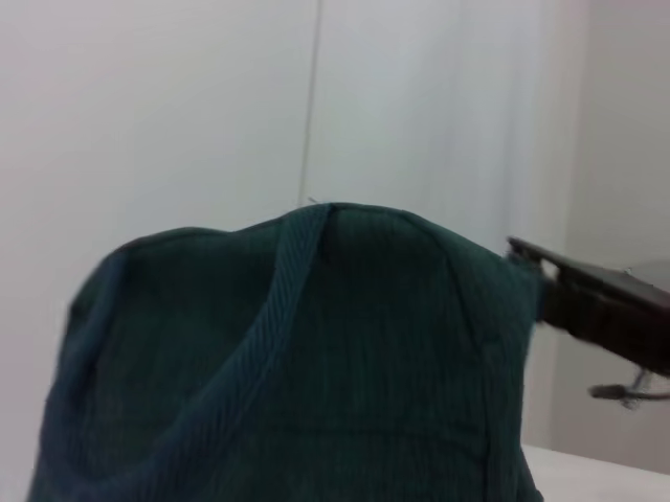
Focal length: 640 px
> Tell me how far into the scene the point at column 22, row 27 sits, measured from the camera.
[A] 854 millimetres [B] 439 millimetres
B
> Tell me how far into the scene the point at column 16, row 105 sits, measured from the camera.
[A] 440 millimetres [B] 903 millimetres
A
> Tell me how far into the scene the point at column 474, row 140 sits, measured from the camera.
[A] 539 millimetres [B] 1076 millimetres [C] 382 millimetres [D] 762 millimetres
B
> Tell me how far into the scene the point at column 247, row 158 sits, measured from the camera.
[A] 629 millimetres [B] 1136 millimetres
A
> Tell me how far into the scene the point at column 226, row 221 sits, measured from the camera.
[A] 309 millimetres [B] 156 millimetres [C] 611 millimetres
C
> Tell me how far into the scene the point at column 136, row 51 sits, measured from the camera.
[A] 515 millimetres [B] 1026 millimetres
A
